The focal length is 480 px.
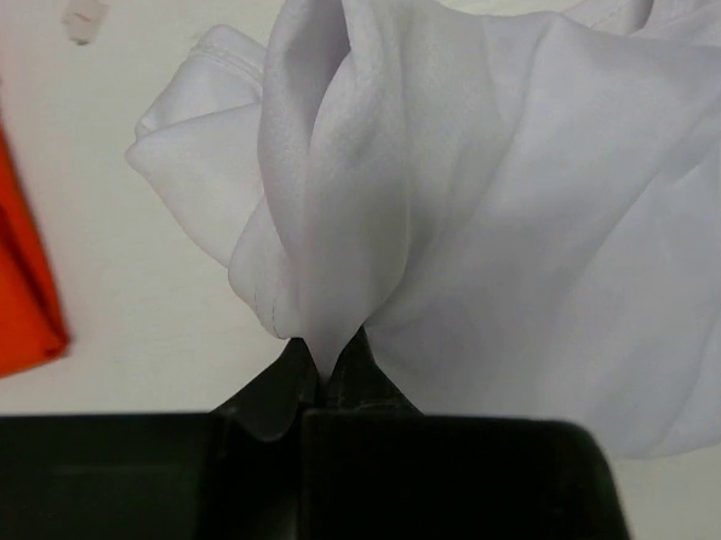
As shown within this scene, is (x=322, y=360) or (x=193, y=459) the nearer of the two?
(x=193, y=459)

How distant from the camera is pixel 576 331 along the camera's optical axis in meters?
0.196

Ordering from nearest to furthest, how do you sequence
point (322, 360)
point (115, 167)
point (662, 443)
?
point (322, 360) → point (662, 443) → point (115, 167)

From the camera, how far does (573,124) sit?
17.8 cm

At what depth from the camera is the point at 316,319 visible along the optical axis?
0.116 m

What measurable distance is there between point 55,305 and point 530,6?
0.302 meters

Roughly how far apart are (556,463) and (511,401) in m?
0.178

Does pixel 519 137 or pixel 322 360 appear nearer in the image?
pixel 322 360

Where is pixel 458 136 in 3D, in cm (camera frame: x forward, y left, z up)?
(16.3, -3.3, 4.5)

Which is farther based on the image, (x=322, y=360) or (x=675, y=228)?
(x=675, y=228)

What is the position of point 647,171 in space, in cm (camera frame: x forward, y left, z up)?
(18.5, -11.1, 3.8)

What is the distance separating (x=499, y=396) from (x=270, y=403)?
139 millimetres

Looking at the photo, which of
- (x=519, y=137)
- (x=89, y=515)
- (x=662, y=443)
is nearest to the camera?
(x=89, y=515)

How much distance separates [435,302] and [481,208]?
3.9cm

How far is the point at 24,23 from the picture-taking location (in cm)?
26.5

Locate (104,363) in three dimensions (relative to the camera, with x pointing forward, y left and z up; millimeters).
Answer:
(282, 155, -57)

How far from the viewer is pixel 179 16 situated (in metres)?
0.248

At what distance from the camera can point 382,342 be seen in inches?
6.92

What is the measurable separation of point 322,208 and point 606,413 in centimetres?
15.9

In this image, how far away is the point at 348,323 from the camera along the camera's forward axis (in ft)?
0.395

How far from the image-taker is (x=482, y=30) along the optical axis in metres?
0.189

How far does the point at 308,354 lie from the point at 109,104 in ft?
0.740

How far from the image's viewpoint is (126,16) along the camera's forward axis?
25.3 centimetres
